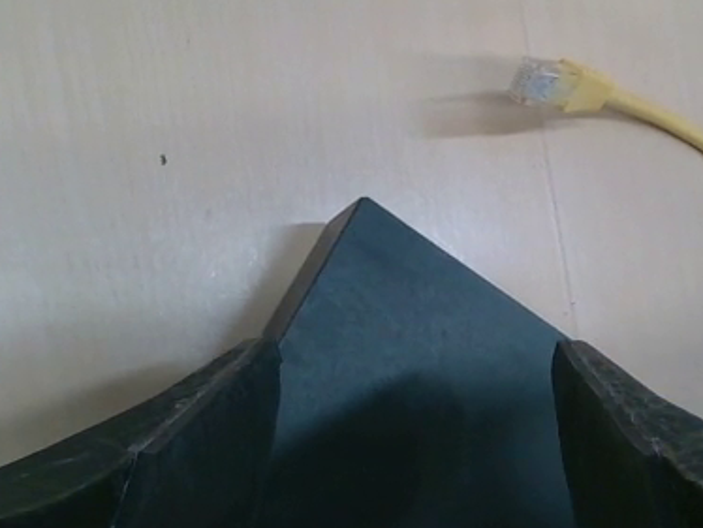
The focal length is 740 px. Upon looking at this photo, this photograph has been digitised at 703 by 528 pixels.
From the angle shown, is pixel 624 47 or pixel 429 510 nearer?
pixel 429 510

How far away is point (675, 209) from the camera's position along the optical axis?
24.8 cm

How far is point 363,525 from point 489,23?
15.3 centimetres

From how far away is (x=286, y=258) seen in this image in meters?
0.187

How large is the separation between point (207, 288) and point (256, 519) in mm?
59

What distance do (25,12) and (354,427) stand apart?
4.55 inches

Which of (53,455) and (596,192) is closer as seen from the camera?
(53,455)

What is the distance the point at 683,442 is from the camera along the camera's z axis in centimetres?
8.5

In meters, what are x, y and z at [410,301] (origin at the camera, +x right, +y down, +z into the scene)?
(0.013, 0.008, 0.160)

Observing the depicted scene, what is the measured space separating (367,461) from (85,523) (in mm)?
80

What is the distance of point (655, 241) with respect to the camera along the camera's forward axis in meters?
0.242

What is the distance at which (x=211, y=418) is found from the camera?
0.114 meters

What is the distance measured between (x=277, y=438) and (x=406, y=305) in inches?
1.56

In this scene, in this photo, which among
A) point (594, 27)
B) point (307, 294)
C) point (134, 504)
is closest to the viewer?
point (134, 504)

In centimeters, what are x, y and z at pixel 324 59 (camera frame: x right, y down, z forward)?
(-0.7, -5.5, 19.9)

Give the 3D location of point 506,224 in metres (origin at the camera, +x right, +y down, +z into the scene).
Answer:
(0.047, -0.012, 0.217)

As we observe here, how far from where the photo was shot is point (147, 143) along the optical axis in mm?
178

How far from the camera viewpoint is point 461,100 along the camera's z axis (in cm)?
21.6

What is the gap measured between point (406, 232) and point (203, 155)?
0.055 metres

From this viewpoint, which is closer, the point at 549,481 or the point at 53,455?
the point at 53,455

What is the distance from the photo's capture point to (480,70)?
0.722 feet

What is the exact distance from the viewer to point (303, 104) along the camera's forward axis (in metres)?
0.195

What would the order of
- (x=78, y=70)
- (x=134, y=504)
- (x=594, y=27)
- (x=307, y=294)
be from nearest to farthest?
(x=134, y=504)
(x=307, y=294)
(x=78, y=70)
(x=594, y=27)
